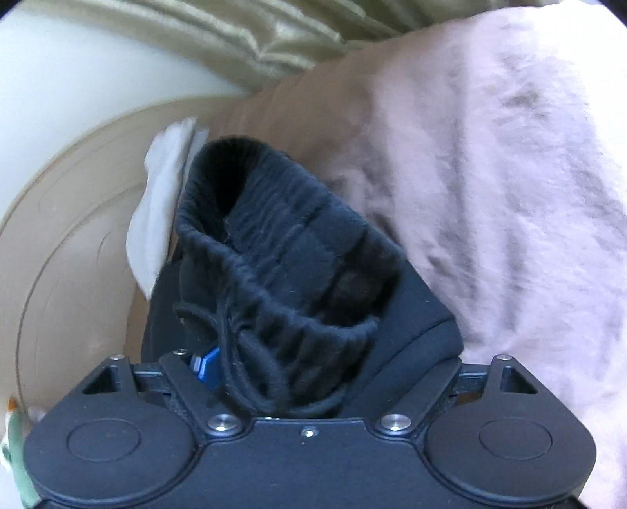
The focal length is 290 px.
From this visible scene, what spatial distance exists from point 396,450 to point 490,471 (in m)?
0.020

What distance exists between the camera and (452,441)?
0.047m

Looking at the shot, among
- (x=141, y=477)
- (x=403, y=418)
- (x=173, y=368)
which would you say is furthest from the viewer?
(x=173, y=368)

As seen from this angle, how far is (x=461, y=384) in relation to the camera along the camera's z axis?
0.081 meters

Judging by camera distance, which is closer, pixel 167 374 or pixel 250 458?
pixel 250 458

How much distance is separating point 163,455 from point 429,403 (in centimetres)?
6.1

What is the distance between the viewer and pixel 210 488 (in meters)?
0.037

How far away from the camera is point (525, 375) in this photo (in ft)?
0.225

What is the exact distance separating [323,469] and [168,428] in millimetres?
33

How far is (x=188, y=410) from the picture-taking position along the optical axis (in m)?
0.060

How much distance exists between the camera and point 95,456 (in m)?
0.036

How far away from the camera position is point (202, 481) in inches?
1.52

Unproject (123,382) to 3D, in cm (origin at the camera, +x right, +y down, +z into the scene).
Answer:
(-5.4, 3.2, 6.7)

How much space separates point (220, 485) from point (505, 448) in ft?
0.181

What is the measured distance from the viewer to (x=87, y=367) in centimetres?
59.6

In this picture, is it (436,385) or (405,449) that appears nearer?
(405,449)

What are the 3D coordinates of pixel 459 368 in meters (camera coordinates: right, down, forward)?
(0.047, 0.031, 0.079)

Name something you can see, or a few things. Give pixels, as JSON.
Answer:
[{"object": "white cloth", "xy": [157, 212]}, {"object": "pink sheet", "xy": [510, 196]}]
